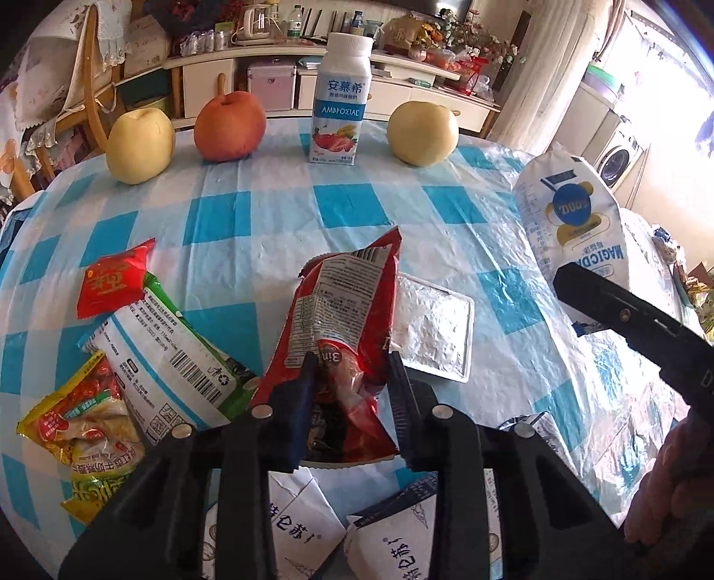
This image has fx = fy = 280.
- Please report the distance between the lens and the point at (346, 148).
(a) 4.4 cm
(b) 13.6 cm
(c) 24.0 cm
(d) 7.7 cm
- (c) 24.0 cm
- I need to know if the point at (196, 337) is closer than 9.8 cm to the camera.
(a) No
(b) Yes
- (a) No
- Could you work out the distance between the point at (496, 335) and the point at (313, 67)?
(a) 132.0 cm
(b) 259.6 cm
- (a) 132.0 cm
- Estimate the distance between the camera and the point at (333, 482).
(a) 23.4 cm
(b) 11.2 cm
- (b) 11.2 cm
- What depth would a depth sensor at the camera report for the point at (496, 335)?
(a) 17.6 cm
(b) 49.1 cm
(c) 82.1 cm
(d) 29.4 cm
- (a) 17.6 cm
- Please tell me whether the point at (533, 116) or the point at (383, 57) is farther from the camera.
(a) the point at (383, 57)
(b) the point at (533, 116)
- (b) the point at (533, 116)
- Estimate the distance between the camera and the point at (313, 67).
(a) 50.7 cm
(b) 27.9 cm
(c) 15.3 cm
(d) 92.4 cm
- (d) 92.4 cm
